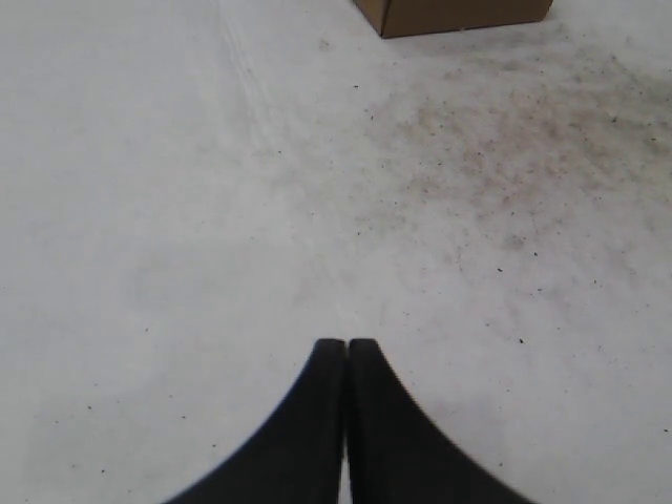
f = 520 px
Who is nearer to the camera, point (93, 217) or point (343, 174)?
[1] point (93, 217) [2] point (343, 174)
1
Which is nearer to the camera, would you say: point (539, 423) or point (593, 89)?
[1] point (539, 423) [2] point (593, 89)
1
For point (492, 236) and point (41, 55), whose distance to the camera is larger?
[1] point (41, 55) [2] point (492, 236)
1
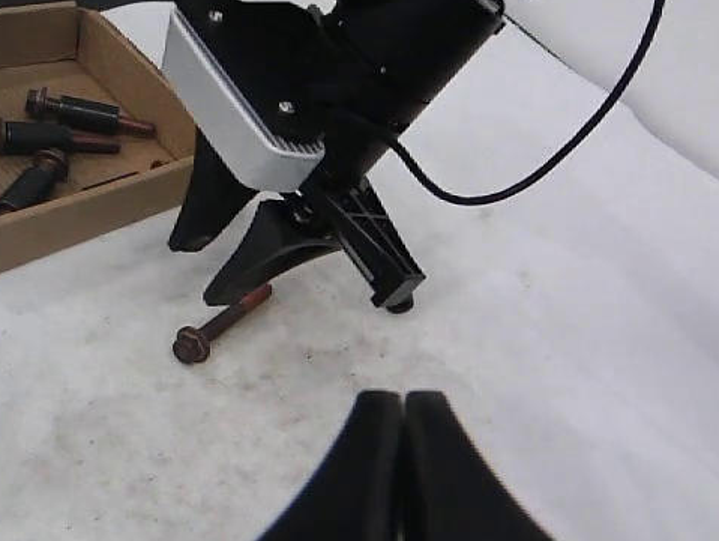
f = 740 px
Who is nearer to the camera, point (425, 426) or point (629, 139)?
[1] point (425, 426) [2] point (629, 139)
1
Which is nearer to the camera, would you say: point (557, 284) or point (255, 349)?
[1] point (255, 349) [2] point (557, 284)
1
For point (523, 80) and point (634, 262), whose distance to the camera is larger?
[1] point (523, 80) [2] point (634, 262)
1
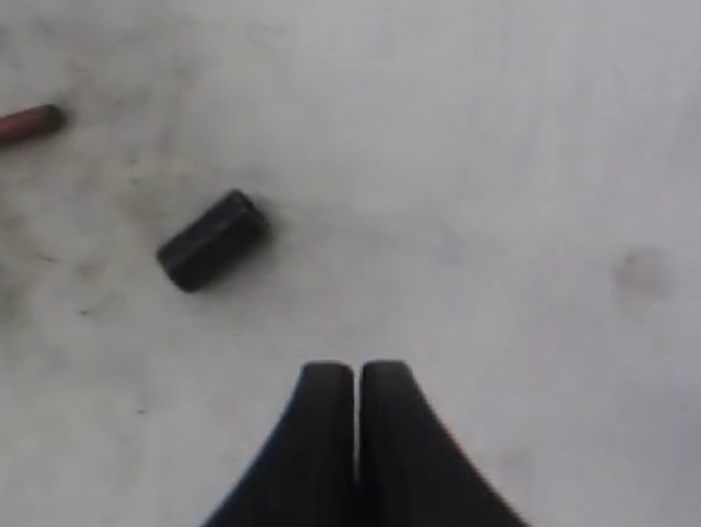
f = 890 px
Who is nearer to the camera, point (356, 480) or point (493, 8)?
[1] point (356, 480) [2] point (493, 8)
1
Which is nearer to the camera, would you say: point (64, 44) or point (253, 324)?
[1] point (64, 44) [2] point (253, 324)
2
